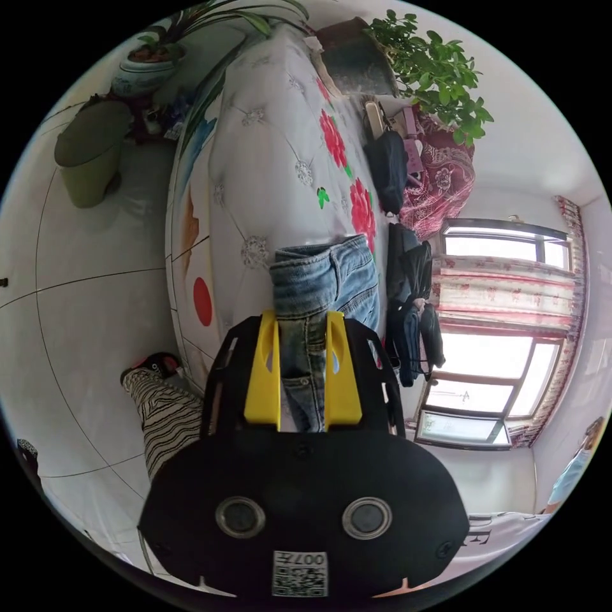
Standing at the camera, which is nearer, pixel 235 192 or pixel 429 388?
pixel 235 192

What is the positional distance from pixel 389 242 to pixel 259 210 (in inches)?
24.53

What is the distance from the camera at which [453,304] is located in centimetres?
131.7

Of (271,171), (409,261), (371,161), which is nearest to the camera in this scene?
(271,171)

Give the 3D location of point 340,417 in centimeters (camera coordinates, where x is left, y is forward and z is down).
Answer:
(-1.2, 6.1, 4.1)

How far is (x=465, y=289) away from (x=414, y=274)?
3.920 ft

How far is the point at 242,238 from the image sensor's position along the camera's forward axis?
0.140 metres

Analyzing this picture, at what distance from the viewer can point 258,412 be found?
6.1 cm

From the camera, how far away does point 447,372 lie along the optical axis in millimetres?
1698

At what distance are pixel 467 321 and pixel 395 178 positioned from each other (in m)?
1.568

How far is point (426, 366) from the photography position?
1.920 feet

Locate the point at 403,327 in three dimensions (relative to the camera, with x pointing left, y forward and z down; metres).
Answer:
(-0.340, 0.587, 0.058)

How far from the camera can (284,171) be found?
0.392 feet

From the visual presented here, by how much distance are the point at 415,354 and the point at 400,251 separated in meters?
0.382

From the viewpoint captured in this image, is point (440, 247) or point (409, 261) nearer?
point (409, 261)

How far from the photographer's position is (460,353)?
158.9 cm

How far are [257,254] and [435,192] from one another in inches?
38.27

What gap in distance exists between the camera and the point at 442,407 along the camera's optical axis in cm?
175.2

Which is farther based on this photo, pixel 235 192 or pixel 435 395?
pixel 435 395

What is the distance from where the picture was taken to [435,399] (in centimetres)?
183.8

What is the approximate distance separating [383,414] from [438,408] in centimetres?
270.8

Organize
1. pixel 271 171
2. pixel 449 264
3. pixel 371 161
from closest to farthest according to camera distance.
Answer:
pixel 271 171 < pixel 371 161 < pixel 449 264

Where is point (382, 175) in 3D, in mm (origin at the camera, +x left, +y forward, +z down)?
(-208, 396, -381)
